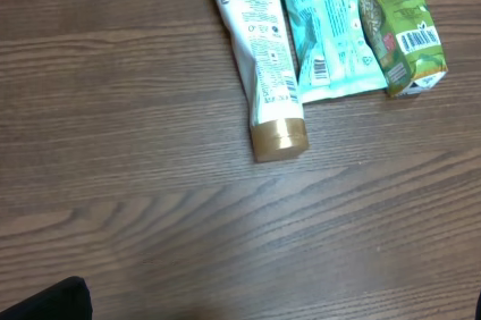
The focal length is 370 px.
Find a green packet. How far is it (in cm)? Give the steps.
Location: (401, 30)
Opposite edges: (368, 36), (430, 15)
Apparent size = √((430 - 368)² + (36 - 15)²) = 65 px
Actual size ≈ 5.5 cm
Distance from the camera = focal length · actual size / apparent size = 370 · 5.5 / 65 = 31.3 cm
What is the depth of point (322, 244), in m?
0.346
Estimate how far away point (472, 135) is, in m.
0.373
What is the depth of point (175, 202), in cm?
33.5
